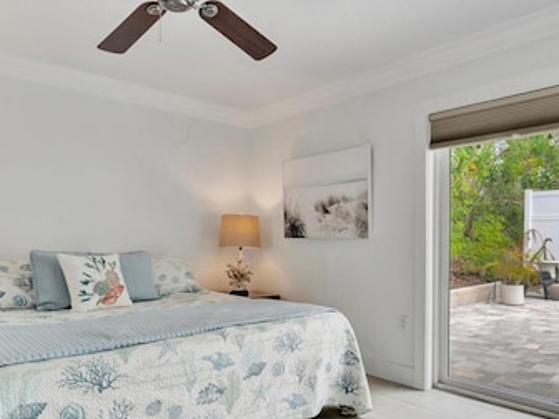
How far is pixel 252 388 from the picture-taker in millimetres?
2242

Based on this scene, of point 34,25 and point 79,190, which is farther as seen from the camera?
point 79,190

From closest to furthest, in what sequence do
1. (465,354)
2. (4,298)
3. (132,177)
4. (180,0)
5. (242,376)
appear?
(180,0), (242,376), (4,298), (465,354), (132,177)

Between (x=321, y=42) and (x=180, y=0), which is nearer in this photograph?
(x=180, y=0)

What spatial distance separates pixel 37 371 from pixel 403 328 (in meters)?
2.54

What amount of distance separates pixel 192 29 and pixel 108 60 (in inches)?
35.1

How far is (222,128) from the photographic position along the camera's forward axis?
182 inches

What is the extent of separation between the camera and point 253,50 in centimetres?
237

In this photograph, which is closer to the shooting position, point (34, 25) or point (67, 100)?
point (34, 25)

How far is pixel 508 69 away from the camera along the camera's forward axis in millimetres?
2876

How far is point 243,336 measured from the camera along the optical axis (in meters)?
2.25

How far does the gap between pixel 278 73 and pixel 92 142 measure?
5.41 ft

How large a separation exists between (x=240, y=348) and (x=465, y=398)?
5.92 feet

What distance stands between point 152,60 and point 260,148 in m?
1.58

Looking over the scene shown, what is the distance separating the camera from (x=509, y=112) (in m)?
2.87

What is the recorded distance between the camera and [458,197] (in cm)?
333

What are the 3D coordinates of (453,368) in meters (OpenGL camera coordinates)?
(1.32, -1.21, -3.28)

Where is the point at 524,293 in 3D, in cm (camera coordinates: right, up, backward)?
(167, -58, -298)

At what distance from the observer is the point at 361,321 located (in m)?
3.63

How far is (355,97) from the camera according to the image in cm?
380

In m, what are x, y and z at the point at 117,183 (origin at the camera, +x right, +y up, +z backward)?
(-1.41, 0.21, -3.87)

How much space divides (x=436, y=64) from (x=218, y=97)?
199 centimetres

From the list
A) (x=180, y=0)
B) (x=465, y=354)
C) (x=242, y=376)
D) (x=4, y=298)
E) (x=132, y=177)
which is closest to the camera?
(x=180, y=0)
